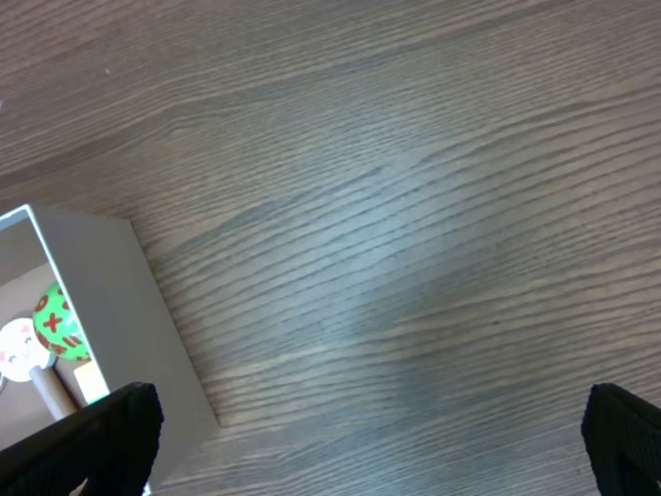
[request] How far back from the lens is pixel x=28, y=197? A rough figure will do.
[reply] ~40 centimeters
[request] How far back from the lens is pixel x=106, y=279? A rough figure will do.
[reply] ~32 centimeters
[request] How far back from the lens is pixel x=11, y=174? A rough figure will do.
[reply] ~40 centimeters
